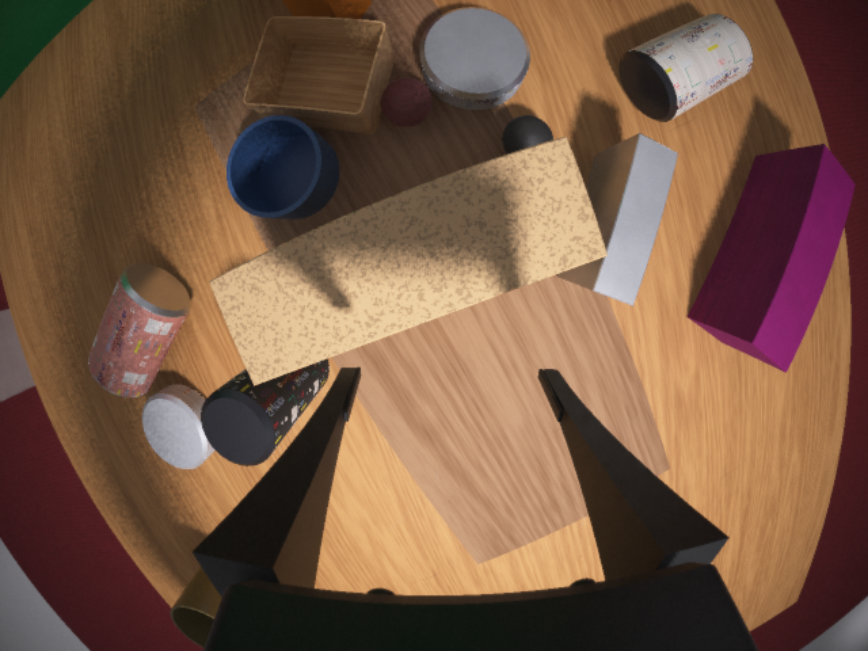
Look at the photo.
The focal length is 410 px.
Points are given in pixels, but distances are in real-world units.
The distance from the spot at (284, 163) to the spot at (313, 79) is 0.079 m.
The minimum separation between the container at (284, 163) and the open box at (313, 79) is 0.005 m.
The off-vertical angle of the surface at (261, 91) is 0 deg.
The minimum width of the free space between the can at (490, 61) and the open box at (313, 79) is 0.023 m.
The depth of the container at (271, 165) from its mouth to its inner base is 0.050 m.
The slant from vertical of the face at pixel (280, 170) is 90 deg.
